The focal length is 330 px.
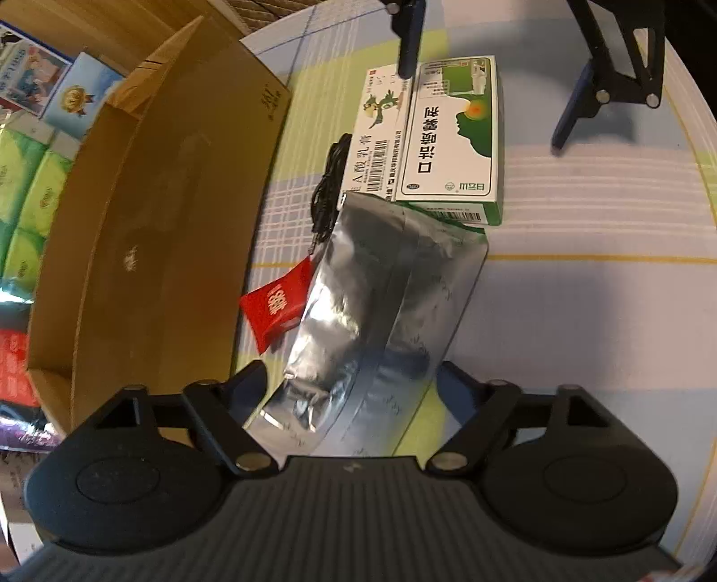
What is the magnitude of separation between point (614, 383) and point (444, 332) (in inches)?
3.97

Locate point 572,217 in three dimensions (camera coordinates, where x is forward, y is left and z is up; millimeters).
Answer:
(160, -127, 38)

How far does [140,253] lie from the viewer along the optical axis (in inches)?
6.79

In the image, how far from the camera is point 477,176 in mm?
157

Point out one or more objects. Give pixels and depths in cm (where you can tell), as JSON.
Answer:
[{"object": "coiled black cable", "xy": [330, 188]}, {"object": "green-and-white spray box", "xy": [453, 139], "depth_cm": 16.6}, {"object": "white ointment box", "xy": [381, 139], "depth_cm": 19.0}, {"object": "large open cardboard carton", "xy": [157, 224], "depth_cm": 18.5}, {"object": "red packet", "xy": [278, 309], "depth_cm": 21.2}, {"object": "silver foil pouch", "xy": [381, 314]}]

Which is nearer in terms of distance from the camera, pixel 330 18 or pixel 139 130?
pixel 139 130

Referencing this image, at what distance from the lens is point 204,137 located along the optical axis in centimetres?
22.3

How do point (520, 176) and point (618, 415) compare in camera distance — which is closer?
point (618, 415)

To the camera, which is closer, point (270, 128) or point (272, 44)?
point (270, 128)

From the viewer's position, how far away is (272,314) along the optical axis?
0.214 m

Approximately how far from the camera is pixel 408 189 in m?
0.173

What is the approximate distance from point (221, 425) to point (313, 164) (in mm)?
238

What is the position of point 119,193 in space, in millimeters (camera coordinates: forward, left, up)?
(159, 139, 54)

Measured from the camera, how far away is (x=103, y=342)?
0.145m

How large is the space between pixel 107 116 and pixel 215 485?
1.474ft

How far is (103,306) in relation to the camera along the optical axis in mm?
147

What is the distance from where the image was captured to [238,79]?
0.251m

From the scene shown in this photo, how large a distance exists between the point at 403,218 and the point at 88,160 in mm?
390
